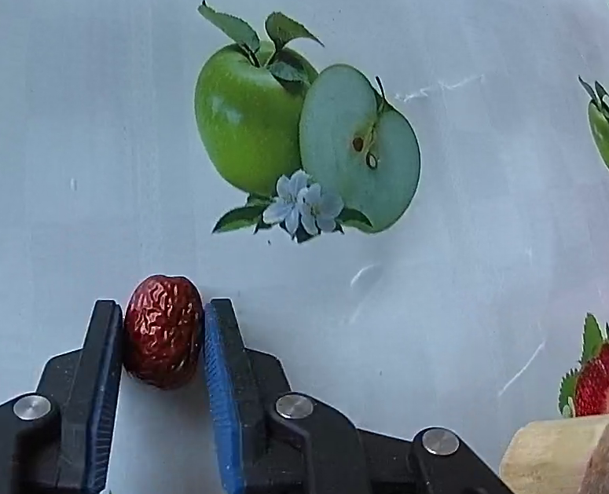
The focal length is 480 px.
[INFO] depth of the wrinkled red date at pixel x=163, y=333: 112 millimetres
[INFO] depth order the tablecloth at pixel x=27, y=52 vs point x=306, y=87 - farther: point x=306, y=87
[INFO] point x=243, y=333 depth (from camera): 139 millimetres
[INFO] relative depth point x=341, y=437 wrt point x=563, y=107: -169 millimetres
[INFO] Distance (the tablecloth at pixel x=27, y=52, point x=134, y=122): 39 millimetres
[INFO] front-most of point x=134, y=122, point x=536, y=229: point x=134, y=122
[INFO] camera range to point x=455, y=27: 213 millimetres
